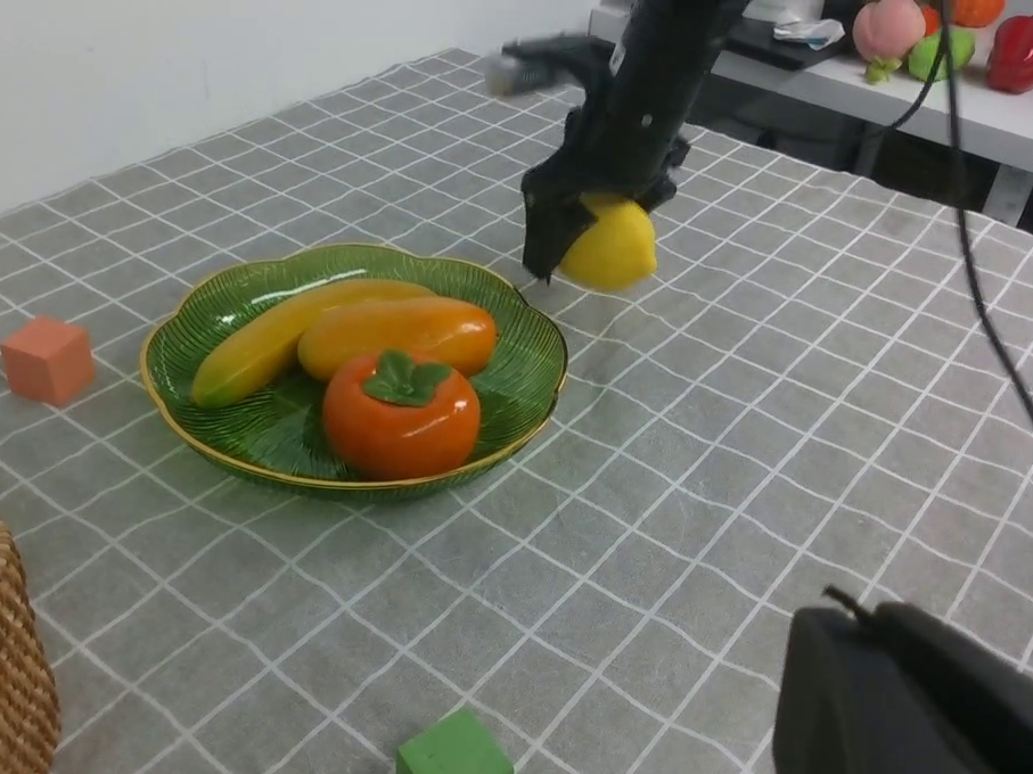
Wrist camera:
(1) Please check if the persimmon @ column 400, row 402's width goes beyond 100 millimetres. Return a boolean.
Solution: False
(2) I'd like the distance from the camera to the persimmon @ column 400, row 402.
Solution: 53.7 centimetres
